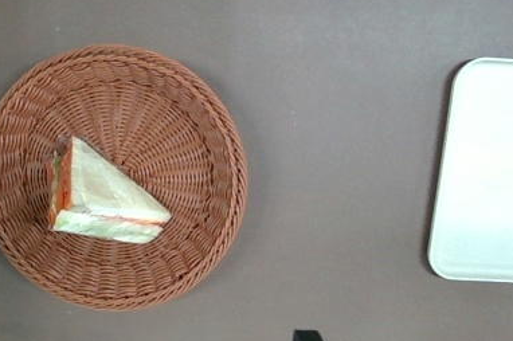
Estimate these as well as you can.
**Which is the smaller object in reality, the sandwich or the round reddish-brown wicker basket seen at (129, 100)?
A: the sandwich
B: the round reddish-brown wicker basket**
A

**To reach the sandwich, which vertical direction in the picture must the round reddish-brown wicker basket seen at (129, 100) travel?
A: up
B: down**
B

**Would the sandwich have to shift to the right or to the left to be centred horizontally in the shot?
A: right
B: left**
A

